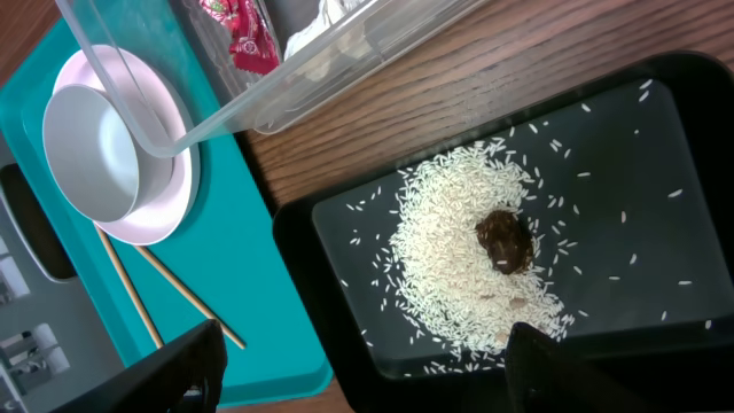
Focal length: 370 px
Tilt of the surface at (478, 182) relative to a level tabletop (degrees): 2
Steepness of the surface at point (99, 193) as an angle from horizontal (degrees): 60
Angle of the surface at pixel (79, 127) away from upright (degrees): 27
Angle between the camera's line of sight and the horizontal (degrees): 63
